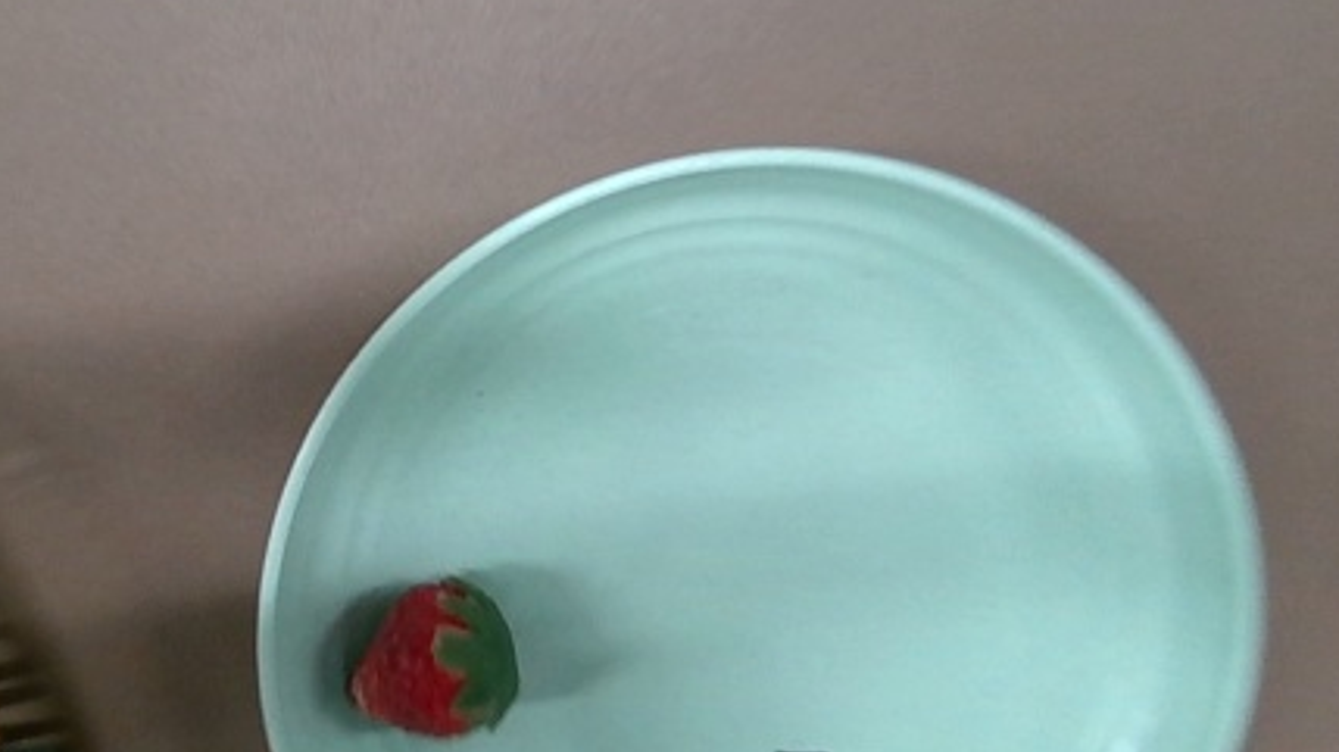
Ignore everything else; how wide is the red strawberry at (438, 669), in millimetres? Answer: The red strawberry at (438, 669) is approximately 30 millimetres in width.
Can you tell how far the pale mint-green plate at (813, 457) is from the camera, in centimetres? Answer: The camera is separated from the pale mint-green plate at (813, 457) by 25.5 centimetres.
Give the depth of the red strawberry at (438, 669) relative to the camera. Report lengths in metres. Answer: From where the picture was taken, the red strawberry at (438, 669) is about 0.231 metres away.
